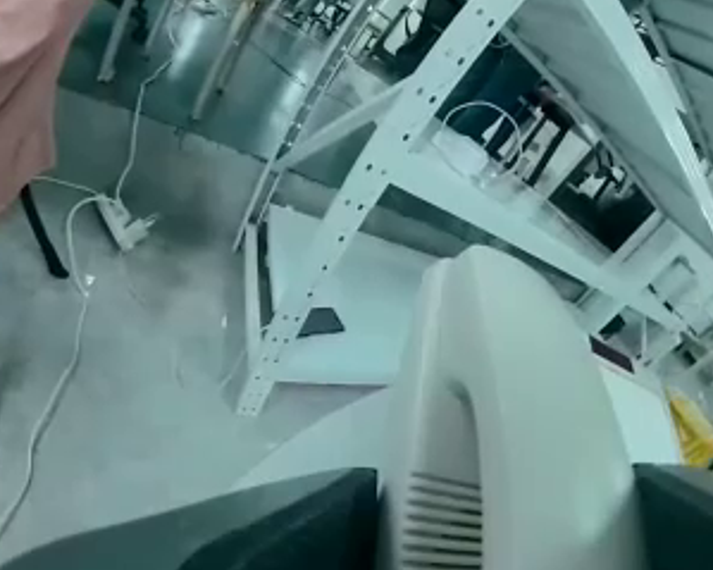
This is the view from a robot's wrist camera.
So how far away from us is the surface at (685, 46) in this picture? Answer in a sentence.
It's 743 mm away.
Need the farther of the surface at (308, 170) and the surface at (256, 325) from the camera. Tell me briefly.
The surface at (308, 170).
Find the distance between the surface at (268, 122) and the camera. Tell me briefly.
Around 1346 mm.
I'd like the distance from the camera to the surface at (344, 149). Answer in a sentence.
The camera is 1444 mm from the surface at (344, 149).
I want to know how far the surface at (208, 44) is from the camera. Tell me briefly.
Looks like 1642 mm.
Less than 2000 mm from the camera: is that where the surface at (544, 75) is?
yep
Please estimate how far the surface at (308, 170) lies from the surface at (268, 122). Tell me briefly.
Around 326 mm, point to point.
